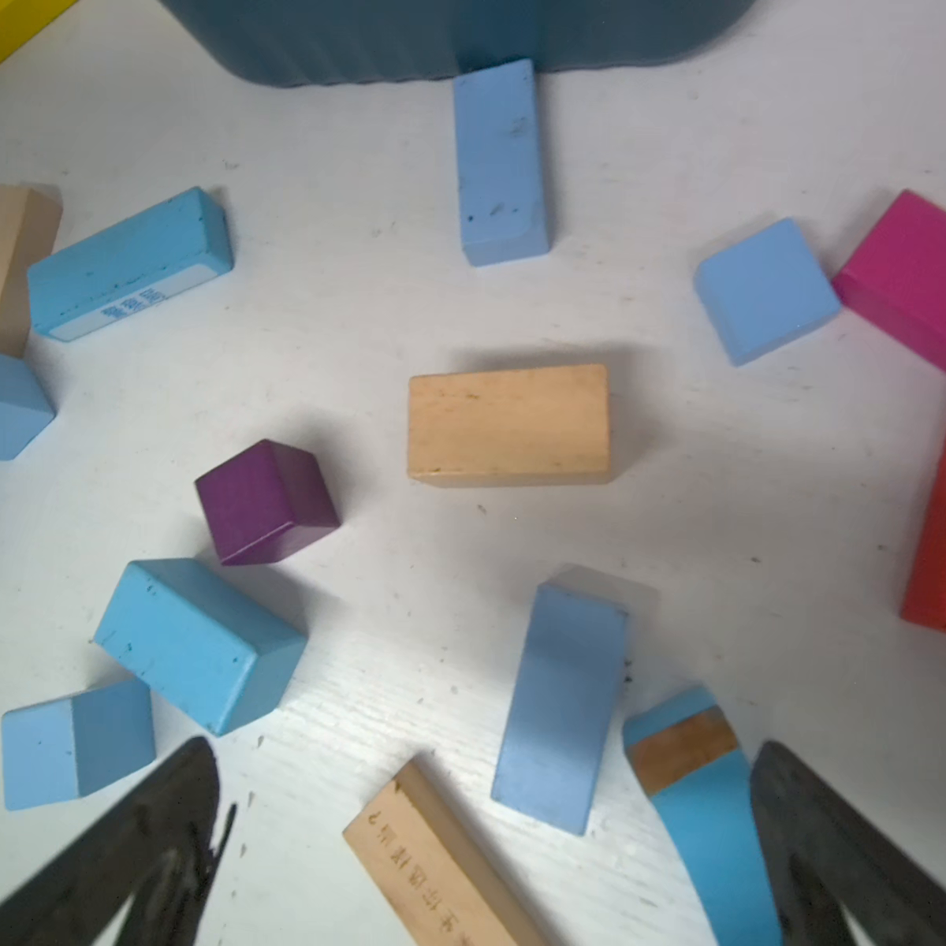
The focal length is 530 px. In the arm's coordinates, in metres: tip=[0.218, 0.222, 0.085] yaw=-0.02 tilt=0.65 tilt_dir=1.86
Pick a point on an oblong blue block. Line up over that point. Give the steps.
Oblong blue block: at (560, 704)
Going straight down, the gripper lands at: (538, 688)
Error right in the image ~ 0.006 m
Error up in the image ~ -0.004 m
Image right, in the arm's axes = (cos(yaw), sin(yaw)) = (cos(-0.02), sin(-0.02)) = (1.000, -0.020)
Image up, in the arm's axes = (-sin(yaw), cos(yaw)) = (0.020, 1.000)
Move = error right * image right + error up * image up = 0.006 * (1.000, -0.020) + (-0.004) * (0.020, 1.000) = (0.006, -0.004) m
Target = tip + move = (0.218, 0.222) + (0.006, -0.004) = (0.224, 0.218) m
Length of the move = sqrt(0.006**2 + (-0.004)**2) = 0.007 m
Lined up before the move (within 0.02 m)? 0.007 < 0.02, so yes
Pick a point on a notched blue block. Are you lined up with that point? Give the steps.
Notched blue block: at (698, 802)
Going straight down, the gripper lands at: (538, 688)
Error right in the image ~ 0.043 m
Error up in the image ~ -0.024 m
Image right, in the arm's axes = (cos(yaw), sin(yaw)) = (cos(-0.02), sin(-0.02)) = (1.000, -0.020)
Image up, in the arm's axes = (-sin(yaw), cos(yaw)) = (0.020, 1.000)
Move = error right * image right + error up * image up = 0.043 * (1.000, -0.020) + (-0.024) * (0.020, 1.000) = (0.043, -0.025) m
Target = tip + move = (0.218, 0.222) + (0.043, -0.025) = (0.261, 0.197) m
Length of the move = sqrt(0.043**2 + (-0.025)**2) = 0.050 m
Lined up (within 0.02 m)? 0.050 >= 0.02, so no
